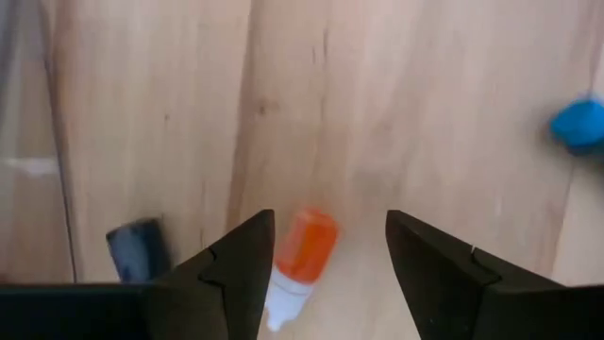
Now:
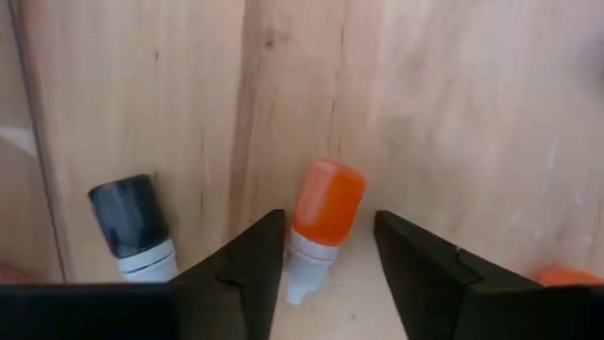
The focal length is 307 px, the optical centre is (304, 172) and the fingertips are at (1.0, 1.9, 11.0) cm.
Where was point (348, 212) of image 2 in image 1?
[323, 255]
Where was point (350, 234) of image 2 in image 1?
[324, 274]
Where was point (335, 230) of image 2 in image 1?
[311, 271]
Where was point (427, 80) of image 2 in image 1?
[394, 143]
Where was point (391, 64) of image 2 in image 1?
[364, 129]
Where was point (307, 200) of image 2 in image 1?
[289, 244]
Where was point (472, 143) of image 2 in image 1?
[431, 195]
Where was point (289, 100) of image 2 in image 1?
[277, 157]
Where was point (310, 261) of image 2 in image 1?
[288, 294]
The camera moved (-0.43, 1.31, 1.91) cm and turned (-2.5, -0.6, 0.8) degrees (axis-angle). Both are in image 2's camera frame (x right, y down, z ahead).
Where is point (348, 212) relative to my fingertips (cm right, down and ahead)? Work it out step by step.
Same point in image 1: (323, 255)
Lens distortion: small
With the camera's turn undone = (323, 255) rotated by (2.5, 0.6, -0.8) degrees = (327, 241)
Parallax in y = 241 - 212 = 29 px
Pixels from centre = 241 - 172 = 69 px
Depth = (focal length * move down - pixels from centre * move ahead) / parallax = (307 * 1.31 - 69 * 1.91) / 29 = (402.17 - 131.79) / 29 = 270.38 / 29 = 9.3 cm
Right of the camera = (x - centre x) * depth / focal length = (348 - 304) * 9.3 / 307 = 1.3 cm
Down from the camera = (y - centre y) * depth / focal length = (212 - 172) * 9.3 / 307 = 1.2 cm
Offset = (right, down, depth) - fingertips = (1.3, 1.2, 9.3) - (1.0, 1.9, 11.0) = (0.3, -0.7, -1.7) cm
Between the fingers? maybe
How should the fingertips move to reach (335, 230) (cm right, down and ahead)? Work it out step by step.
Same point in image 1: (311, 271)
Lens distortion: small
With the camera's turn undone = (311, 271) rotated by (2.5, 0.6, -0.8) degrees = (315, 256)
Parallax in y = 256 - 230 = 26 px
Pixels from centre = 256 - 172 = 84 px
Depth = (focal length * move down - pixels from centre * move ahead) / parallax = (307 * 1.31 - 84 * 1.91) / 26 = (402.17 - 160.44) / 26 = 241.73 / 26 = 9.3 cm
Right of the camera = (x - centre x) * depth / focal length = (335 - 304) * 9.3 / 307 = 0.9 cm
Down from the camera = (y - centre y) * depth / focal length = (230 - 172) * 9.3 / 307 = 1.8 cm
Offset = (right, down, depth) - fingertips = (0.9, 1.8, 9.3) - (1.0, 1.9, 11.0) = (-0.1, -0.1, -1.7) cm
Between the fingers? yes
